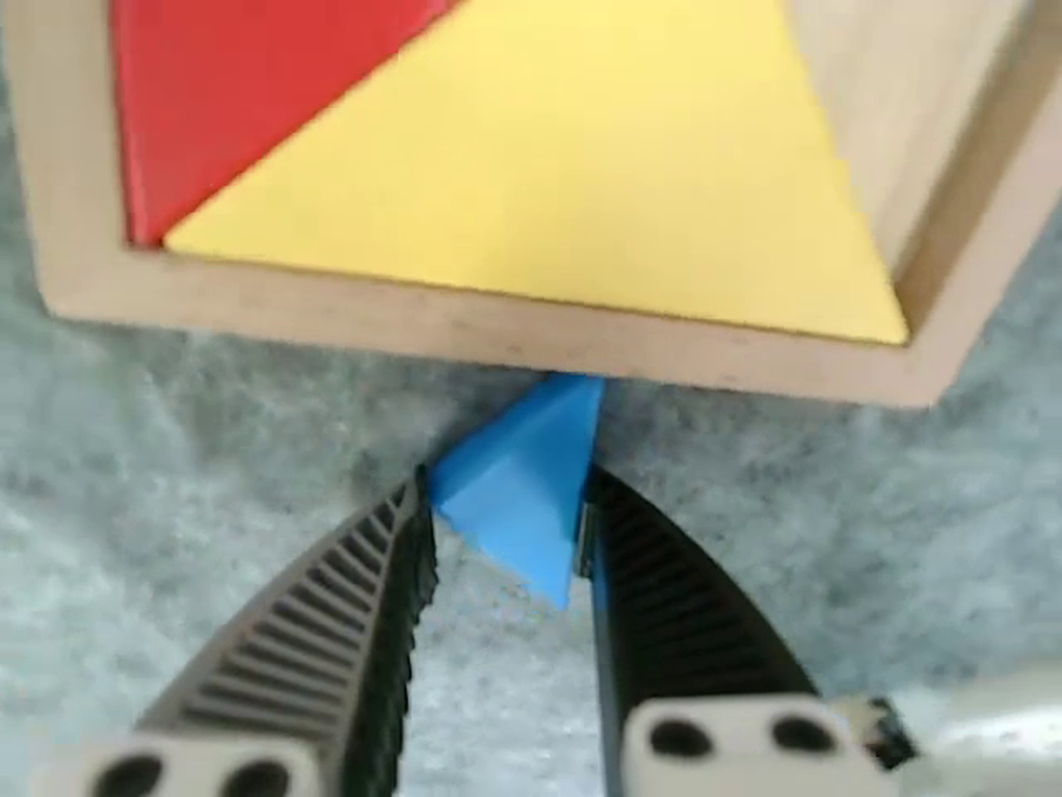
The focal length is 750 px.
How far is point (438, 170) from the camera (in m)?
0.084
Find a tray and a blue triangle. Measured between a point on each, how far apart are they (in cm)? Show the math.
Tray: at (496, 332), depth: about 9.7 cm
Blue triangle: at (523, 474), depth: about 11.3 cm
Gap in the image plane: about 2.0 cm
Depth gap = 11.3 - 9.7 = 1.6 cm
Distance = sqrt(gap in the image plane^2 + depth gap^2) = sqrt(2.0^2 + 1.6^2) = 2.6 cm
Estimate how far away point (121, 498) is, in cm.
11.6
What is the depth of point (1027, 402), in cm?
12.9
